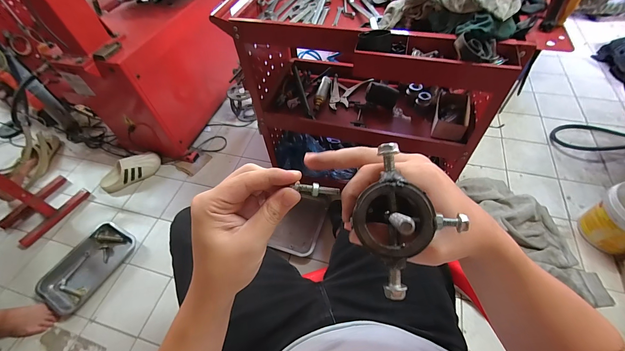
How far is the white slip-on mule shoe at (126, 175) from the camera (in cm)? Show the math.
Edges: (99, 184), (160, 157)
Actual size parallel to the image plane ≈ 30.5 cm
Size in the image = √((160 - 99)² + (184 - 157)²) = 67 px
Focal length ≈ 270 px
Distance from the camera = focal length · actual size / size in the image = 270 · 30.5 / 67 = 122.9 cm
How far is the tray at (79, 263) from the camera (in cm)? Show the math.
Edges: (47, 306), (124, 230)
Actual size parallel to the image plane ≈ 41.2 cm
Size in the image = √((124 - 47)² + (306 - 230)²) = 108 px
Distance from the camera = focal length · actual size / size in the image = 270 · 41.2 / 108 = 103.0 cm
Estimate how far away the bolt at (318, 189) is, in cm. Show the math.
Edges: (292, 187), (339, 189)
Actual size parallel to the image plane ≈ 3.7 cm
Size in the image = √((339 - 292)² + (189 - 187)²) = 47 px
Distance from the camera = focal length · actual size / size in the image = 270 · 3.7 / 47 = 21.3 cm
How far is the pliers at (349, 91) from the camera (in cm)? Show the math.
Edges: (332, 80), (373, 80)
Actual size parallel to the image plane ≈ 15.1 cm
Size in the image = 373 - 332 = 41 px
Distance from the camera = focal length · actual size / size in the image = 270 · 15.1 / 41 = 99.4 cm
